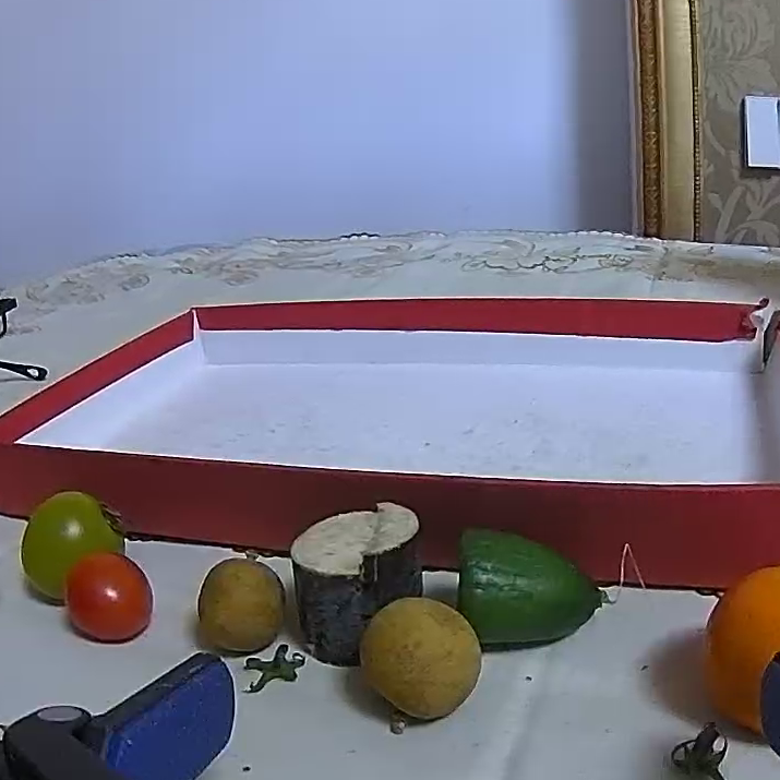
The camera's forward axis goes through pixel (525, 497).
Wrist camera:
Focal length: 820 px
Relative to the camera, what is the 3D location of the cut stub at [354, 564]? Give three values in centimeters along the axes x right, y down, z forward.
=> -3.6, 2.4, 20.1
